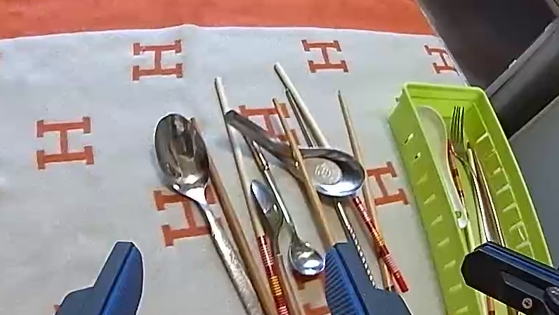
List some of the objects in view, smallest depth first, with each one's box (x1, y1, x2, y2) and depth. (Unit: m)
- metal spoon: [251, 151, 325, 277]; 0.310 m
- metal spoon: [225, 110, 365, 198]; 0.352 m
- metal fork: [448, 105, 475, 212]; 0.413 m

